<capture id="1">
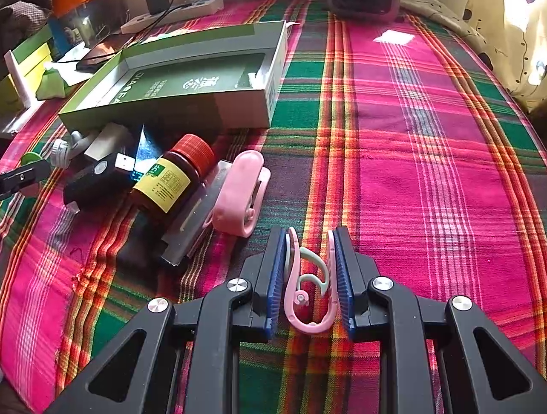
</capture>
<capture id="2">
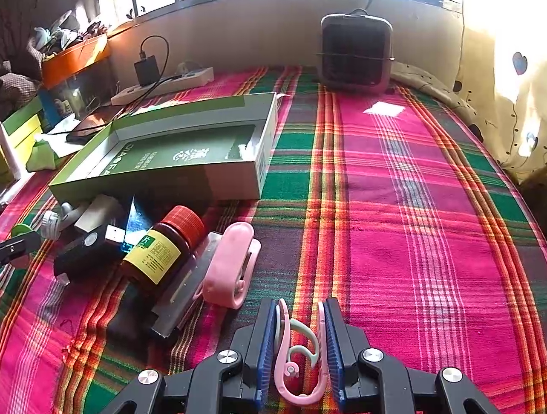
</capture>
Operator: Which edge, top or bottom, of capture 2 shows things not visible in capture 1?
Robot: top
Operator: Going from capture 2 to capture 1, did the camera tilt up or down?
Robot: down
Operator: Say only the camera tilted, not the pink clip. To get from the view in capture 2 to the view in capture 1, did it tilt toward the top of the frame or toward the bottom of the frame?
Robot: toward the bottom of the frame
